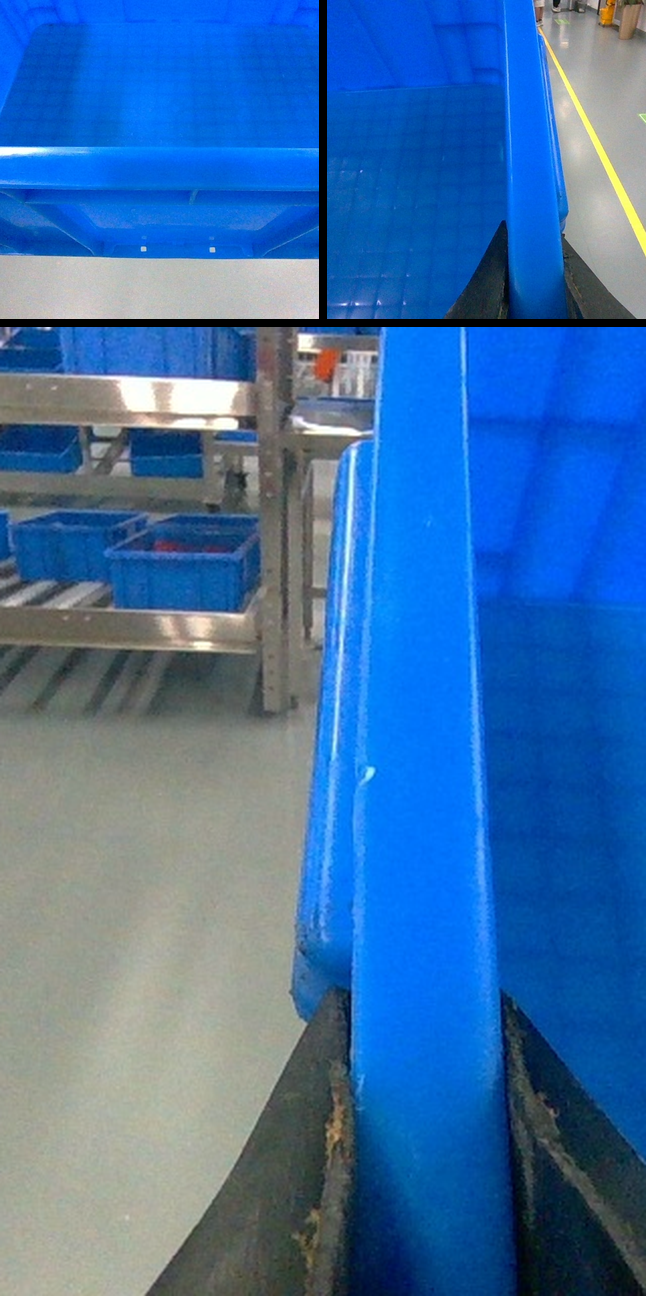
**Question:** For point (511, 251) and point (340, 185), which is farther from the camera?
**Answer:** point (340, 185)

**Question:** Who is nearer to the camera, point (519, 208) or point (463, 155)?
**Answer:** point (519, 208)

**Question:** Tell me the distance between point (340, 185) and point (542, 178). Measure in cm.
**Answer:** 25.3

